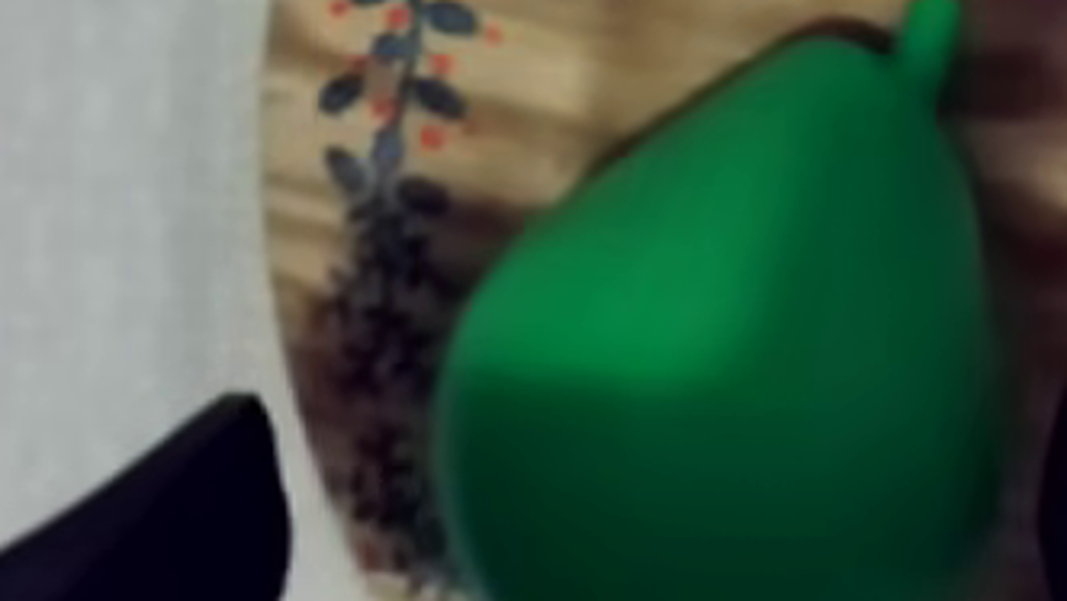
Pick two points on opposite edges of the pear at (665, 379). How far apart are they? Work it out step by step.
Real size ≈ 6.2 cm
Edge pixels: (434, 410), (1001, 336)
Size in the image = √((1001 - 434)² + (410 - 336)²) = 572 px
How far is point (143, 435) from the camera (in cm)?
18.7
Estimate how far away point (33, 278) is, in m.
0.188
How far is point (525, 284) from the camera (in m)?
0.128
